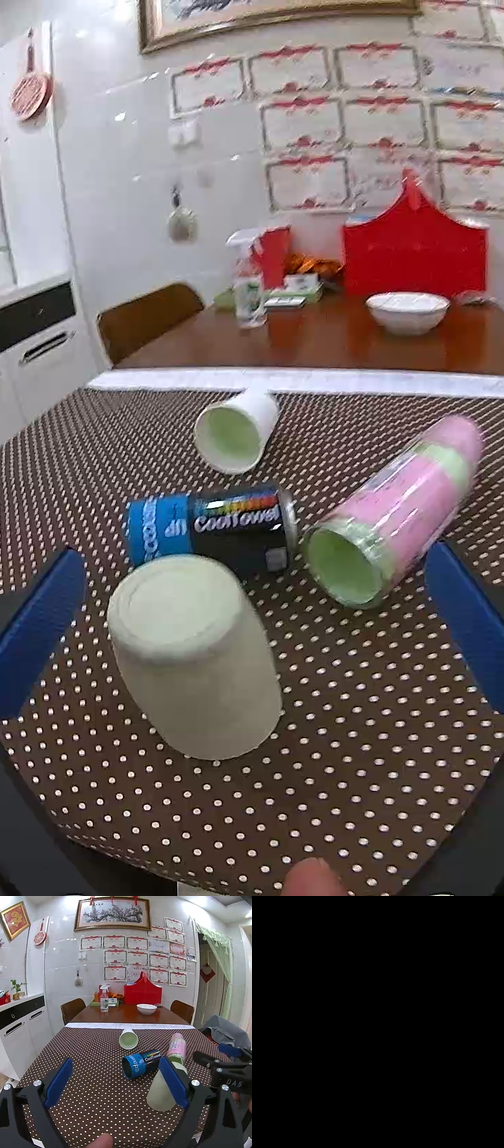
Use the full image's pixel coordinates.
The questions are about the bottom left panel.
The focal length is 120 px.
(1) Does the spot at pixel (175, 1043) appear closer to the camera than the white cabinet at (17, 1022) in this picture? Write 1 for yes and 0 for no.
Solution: 1
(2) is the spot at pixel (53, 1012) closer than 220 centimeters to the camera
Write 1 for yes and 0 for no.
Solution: 1
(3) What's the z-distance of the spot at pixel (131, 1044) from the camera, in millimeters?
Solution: Its depth is about 474 millimeters.
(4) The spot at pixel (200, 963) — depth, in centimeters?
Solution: About 199 centimeters from the camera.
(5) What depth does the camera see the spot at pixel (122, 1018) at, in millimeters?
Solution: It's 830 millimeters away.
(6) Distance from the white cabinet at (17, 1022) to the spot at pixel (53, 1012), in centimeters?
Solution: That's roughly 65 centimeters.
